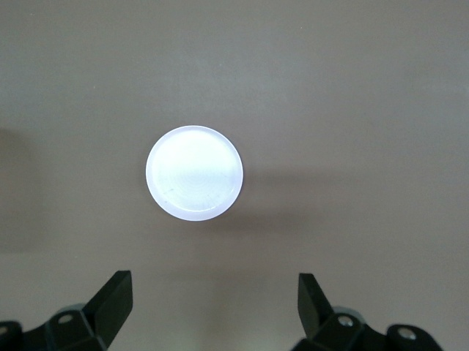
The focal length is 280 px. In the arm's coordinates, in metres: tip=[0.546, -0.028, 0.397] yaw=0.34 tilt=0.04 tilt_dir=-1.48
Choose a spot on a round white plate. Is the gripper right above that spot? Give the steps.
Round white plate: pixel (194, 166)
Spot straight below the gripper: (230, 176)
Offset right in the picture ≈ -0.070 m
Offset up in the picture ≈ 0.022 m
Picture right, in the arm's axes = (cos(yaw), sin(yaw)) = (cos(0.34), sin(0.34)) = (0.943, 0.333)
Picture up, in the arm's axes = (-sin(yaw), cos(yaw)) = (-0.333, 0.943)
Move = offset right * picture right + offset up * picture up = -0.070 * (0.943, 0.333) + 0.022 * (-0.333, 0.943) = (-0.073, -0.003) m
Target = tip + move = (0.546, -0.028) + (-0.073, -0.003) = (0.473, -0.031) m
Distance to move = sqrt((-0.073)^2 + (-0.003)^2) = 0.073 m
Lined up (within 0.02 m)? 0.073 >= 0.02, so no
